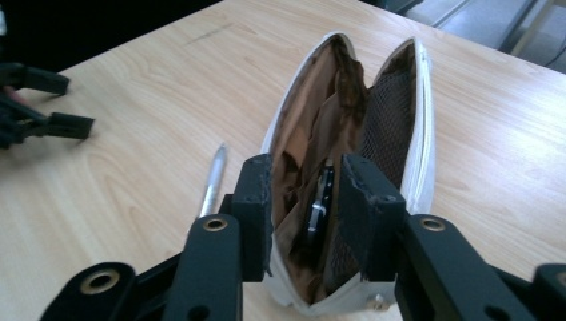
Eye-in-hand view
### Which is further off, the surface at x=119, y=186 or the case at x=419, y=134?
The surface at x=119, y=186, I'd say.

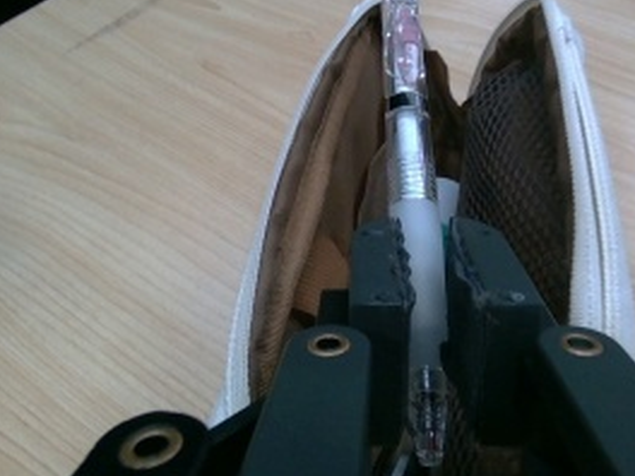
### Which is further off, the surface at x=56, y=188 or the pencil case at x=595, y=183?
The surface at x=56, y=188, I'd say.

